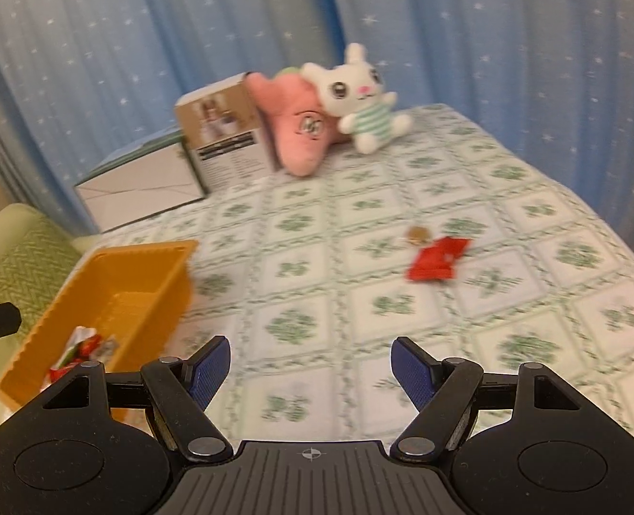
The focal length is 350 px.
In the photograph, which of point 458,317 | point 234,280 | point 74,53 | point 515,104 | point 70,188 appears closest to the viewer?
point 458,317

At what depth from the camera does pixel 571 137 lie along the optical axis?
2.276 feet

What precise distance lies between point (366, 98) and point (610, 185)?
83.6 centimetres

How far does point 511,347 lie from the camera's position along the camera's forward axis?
0.26m

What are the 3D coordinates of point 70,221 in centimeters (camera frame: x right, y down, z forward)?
(-106.6, -15.5, 127.9)

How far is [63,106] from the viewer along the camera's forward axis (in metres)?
0.95

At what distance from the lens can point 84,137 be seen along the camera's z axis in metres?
1.03

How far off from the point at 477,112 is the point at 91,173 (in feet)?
2.94

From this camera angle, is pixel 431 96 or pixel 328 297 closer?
pixel 328 297

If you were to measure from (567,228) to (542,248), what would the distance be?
52 millimetres

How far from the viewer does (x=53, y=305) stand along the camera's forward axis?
1.273ft

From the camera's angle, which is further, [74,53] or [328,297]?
[74,53]

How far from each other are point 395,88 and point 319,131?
0.26 meters

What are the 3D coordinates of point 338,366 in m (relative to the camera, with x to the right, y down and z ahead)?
(0.018, 0.092, 0.295)

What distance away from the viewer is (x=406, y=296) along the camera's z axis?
33.3 centimetres

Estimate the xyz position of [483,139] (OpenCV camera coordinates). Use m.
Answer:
(0.275, -0.195, 0.523)

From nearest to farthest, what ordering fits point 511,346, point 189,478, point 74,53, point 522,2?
point 189,478 < point 511,346 < point 522,2 < point 74,53

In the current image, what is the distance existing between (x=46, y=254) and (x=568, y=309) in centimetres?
146.5

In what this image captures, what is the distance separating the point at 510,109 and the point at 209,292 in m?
0.80

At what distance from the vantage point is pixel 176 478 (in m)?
0.05

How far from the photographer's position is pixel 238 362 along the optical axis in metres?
0.33

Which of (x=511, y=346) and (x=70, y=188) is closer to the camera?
(x=511, y=346)

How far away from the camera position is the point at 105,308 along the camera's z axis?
45.6 cm
